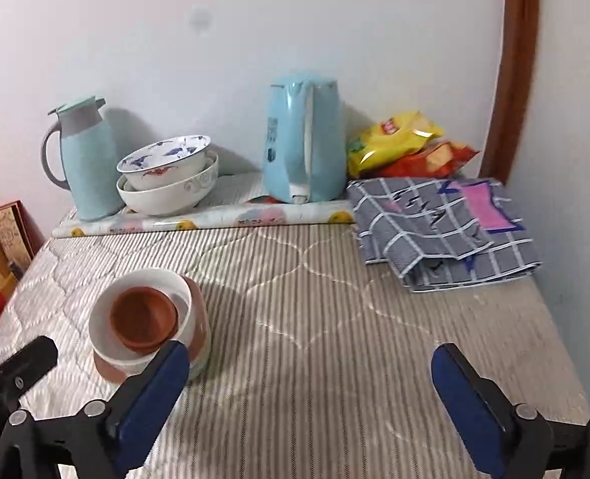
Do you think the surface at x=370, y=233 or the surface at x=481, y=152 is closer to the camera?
The nearer one is the surface at x=370, y=233.
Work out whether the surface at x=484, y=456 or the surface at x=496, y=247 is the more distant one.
The farther one is the surface at x=496, y=247.
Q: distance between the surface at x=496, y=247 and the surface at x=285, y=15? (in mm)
My estimate is 521 mm.
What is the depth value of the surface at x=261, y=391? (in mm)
I'd say 285 mm.
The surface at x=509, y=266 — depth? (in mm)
357 mm.
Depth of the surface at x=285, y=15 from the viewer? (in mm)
It's roughly 450 mm from the lens.
